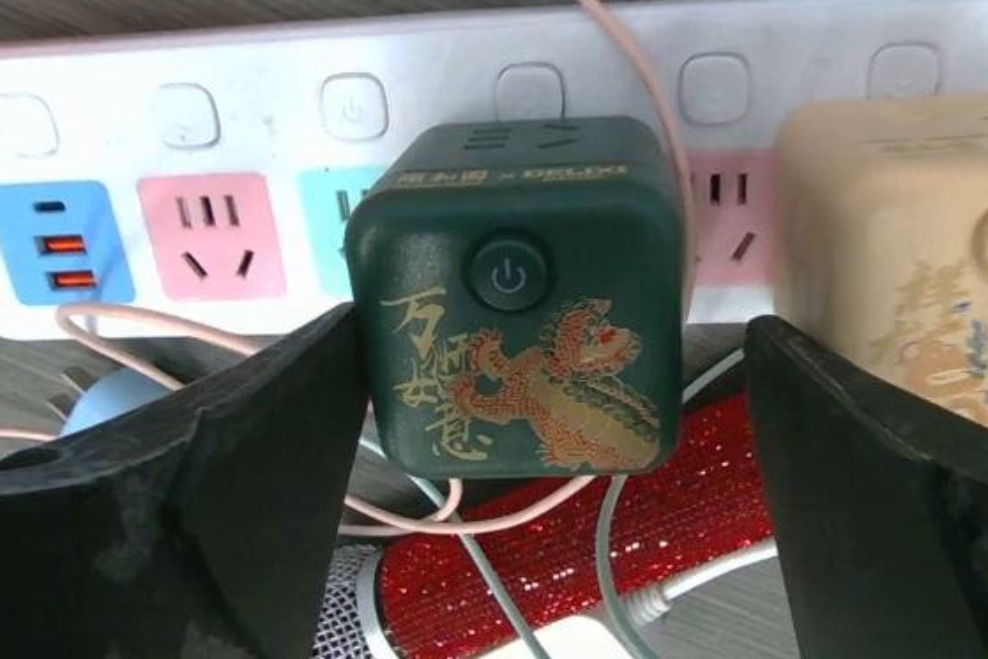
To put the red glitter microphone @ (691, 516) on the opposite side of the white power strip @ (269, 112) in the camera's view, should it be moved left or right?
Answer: left
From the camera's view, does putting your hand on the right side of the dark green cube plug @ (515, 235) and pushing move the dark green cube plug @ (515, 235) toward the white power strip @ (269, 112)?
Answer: yes
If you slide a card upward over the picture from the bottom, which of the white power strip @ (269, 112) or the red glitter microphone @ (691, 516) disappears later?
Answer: the white power strip
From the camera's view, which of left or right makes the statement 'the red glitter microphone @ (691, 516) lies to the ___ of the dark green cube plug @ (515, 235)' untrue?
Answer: left
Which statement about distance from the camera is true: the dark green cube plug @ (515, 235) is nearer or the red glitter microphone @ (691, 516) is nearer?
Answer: the dark green cube plug is nearer
